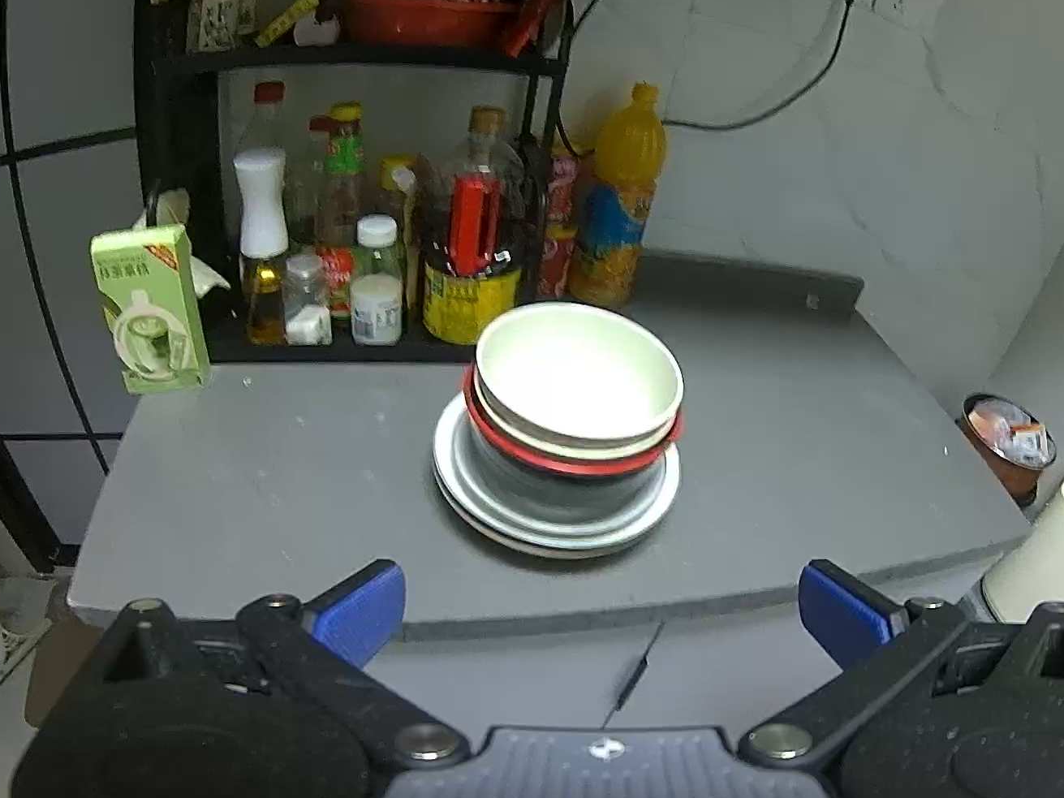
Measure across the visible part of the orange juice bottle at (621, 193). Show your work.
True size: about 7.3 cm
Endpoints: (590, 187), (651, 200)
Size in pixels = sqrt((651 - 590)^2 + (200 - 187)^2) = 62 px
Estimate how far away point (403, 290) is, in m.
0.598
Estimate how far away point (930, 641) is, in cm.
7.9
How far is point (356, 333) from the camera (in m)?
0.586
